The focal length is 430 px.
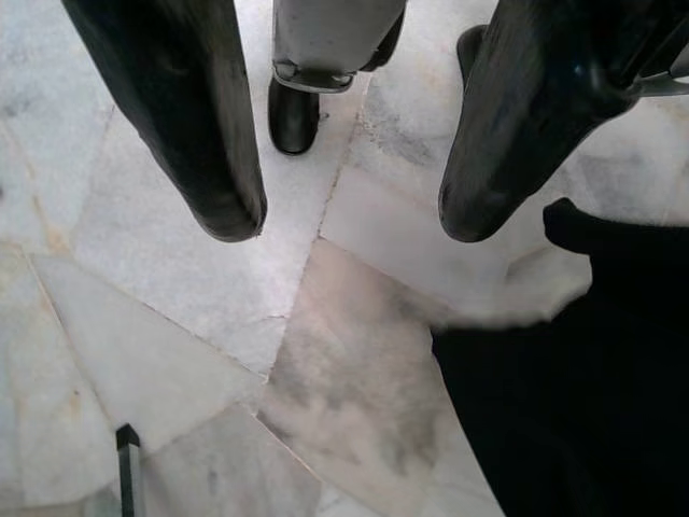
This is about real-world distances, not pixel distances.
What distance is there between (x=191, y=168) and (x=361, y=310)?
1.931 feet

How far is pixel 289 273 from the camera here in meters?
0.625

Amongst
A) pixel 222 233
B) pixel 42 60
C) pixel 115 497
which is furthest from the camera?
pixel 115 497

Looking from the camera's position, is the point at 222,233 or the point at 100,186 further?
the point at 100,186

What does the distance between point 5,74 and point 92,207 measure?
0.644 ft

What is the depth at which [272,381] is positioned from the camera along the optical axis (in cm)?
64.0

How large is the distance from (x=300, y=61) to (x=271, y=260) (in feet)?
1.171

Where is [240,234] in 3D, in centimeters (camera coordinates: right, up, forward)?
(-2.3, 0.7, 9.4)

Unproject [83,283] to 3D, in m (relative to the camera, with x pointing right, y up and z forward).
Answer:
(-0.374, -0.028, 0.598)

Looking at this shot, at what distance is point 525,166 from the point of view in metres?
0.069

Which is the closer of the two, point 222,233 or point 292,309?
point 222,233

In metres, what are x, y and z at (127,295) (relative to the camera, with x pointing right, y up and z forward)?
(-0.314, -0.045, 0.606)

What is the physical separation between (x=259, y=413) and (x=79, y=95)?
1.692 ft

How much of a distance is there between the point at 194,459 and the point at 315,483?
7.57 inches

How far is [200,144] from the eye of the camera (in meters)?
0.063

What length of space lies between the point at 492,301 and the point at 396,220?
0.670 feet

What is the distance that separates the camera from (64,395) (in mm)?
610

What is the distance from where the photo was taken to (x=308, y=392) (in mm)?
649

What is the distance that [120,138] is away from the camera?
581 millimetres

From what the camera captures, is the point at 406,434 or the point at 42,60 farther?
the point at 406,434

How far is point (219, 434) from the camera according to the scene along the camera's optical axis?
0.637 meters

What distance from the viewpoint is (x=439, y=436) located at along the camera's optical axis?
0.692m

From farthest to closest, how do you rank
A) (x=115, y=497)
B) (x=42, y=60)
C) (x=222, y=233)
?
(x=115, y=497) > (x=42, y=60) > (x=222, y=233)
